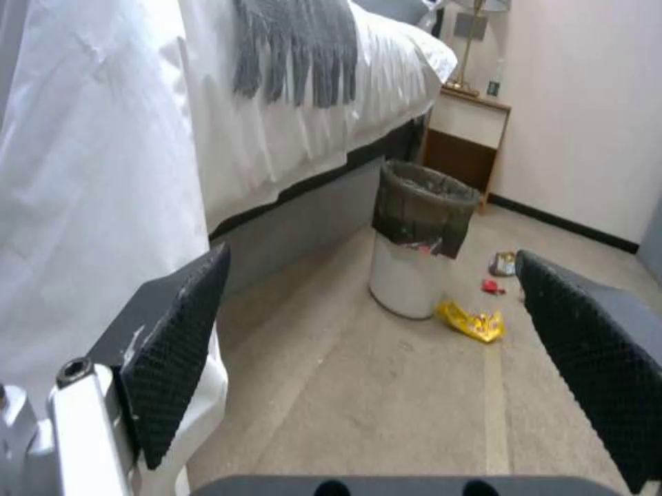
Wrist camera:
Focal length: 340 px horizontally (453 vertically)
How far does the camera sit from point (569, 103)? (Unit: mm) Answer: Approximately 1737 mm.
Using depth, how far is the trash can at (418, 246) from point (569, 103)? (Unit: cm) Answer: approx 153.4 cm
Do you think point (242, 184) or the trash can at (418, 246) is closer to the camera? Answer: Point (242, 184) is closer.
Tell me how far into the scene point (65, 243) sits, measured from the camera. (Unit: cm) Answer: Close to 29.9 cm.
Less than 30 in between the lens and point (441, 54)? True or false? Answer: false
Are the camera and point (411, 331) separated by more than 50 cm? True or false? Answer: true
